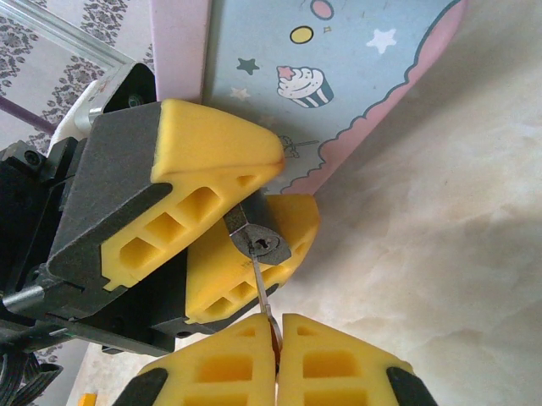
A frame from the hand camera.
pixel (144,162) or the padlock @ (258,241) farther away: the padlock @ (258,241)
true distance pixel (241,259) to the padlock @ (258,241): 13 mm
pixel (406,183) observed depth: 153 mm
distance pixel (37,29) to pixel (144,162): 833 mm
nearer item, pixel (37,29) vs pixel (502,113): pixel (502,113)
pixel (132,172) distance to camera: 91 mm
